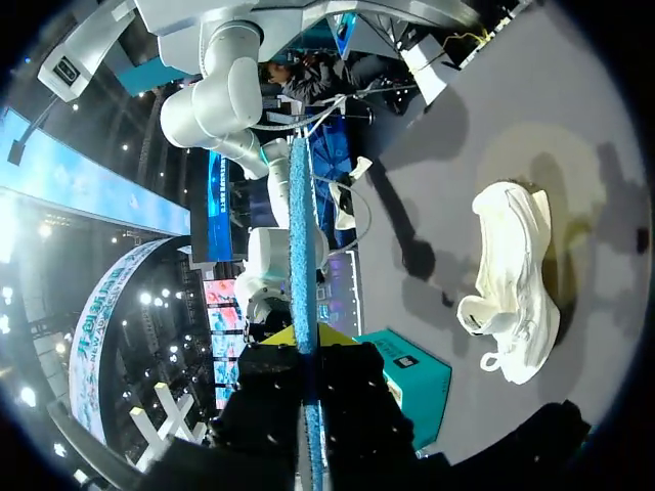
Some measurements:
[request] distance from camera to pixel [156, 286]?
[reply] 14.6ft
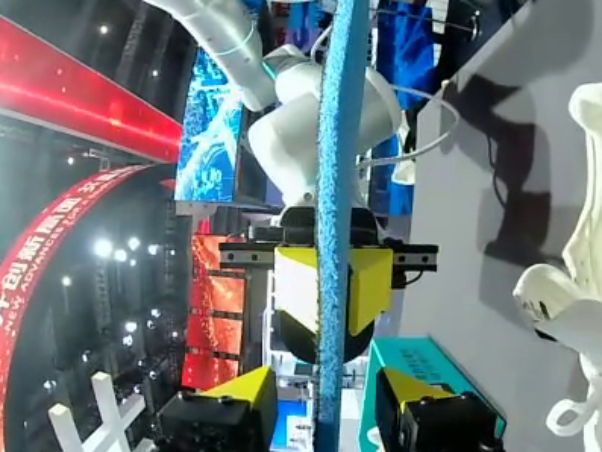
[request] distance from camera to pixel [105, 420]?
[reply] 13.4ft
